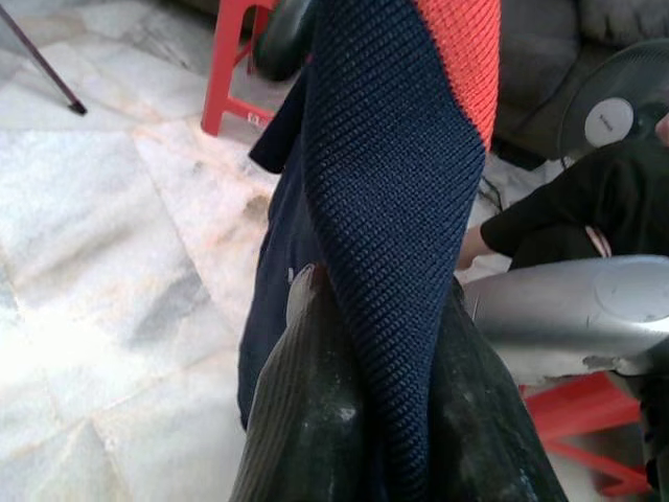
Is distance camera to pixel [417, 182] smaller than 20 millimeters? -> no
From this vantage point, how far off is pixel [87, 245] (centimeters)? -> approx. 85.8 centimeters
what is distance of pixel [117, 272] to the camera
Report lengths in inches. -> approx. 33.4 inches
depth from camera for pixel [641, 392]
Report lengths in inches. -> approx. 11.5 inches
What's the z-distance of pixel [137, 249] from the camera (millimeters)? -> approx. 886 millimeters
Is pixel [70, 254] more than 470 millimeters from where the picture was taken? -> yes
